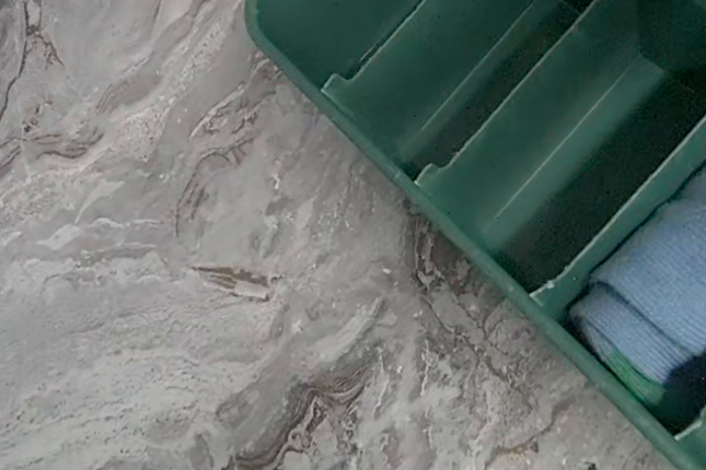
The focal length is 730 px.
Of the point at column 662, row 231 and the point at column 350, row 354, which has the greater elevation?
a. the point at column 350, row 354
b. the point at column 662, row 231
b
